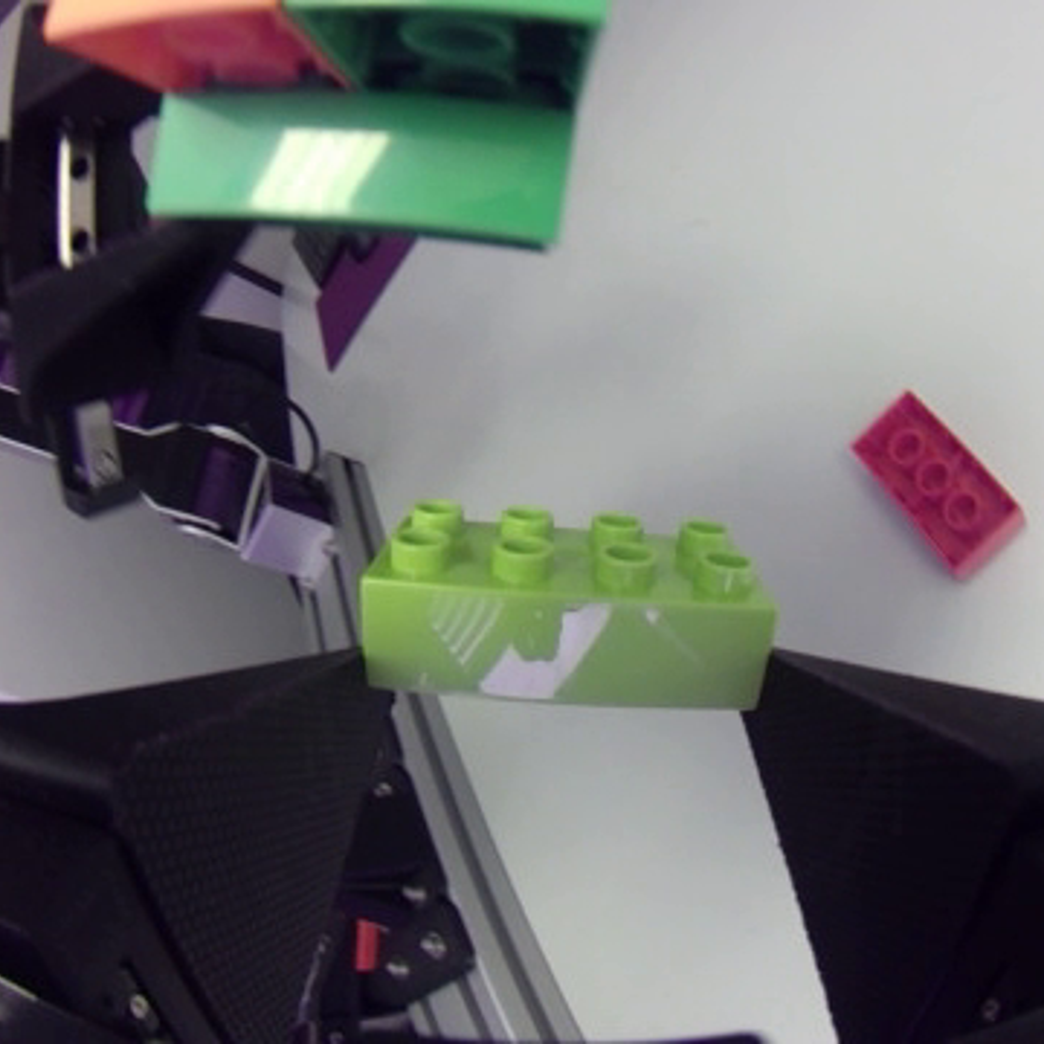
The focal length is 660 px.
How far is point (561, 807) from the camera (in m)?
0.293
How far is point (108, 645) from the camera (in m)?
1.112
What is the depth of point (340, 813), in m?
0.088
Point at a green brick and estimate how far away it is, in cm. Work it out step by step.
Pixel: (604, 613)
Endpoints: (360, 591), (773, 622)
Span in pixels = √((773 - 360)² + (622 - 591)²) = 414 px
Real span ≈ 6.8 cm
Distance = focal length · real span / span in pixels = 660 · 6.8 / 414 = 10.8 cm
